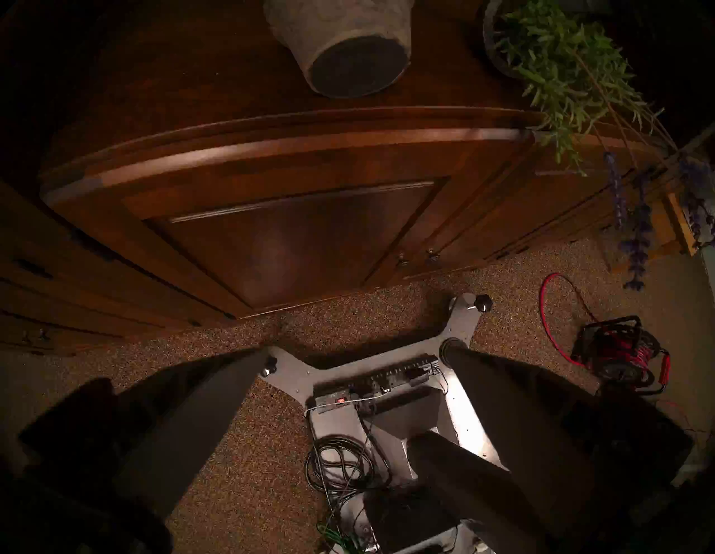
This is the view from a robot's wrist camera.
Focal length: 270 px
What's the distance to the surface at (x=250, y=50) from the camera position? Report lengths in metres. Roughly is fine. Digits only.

0.18

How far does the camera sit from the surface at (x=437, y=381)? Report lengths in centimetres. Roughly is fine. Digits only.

80

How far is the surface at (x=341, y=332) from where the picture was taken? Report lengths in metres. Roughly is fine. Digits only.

0.90

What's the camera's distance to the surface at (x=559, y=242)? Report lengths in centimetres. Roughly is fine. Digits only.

96

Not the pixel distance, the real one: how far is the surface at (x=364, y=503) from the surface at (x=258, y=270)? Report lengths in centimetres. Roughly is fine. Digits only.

65

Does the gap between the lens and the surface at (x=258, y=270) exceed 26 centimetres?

Yes

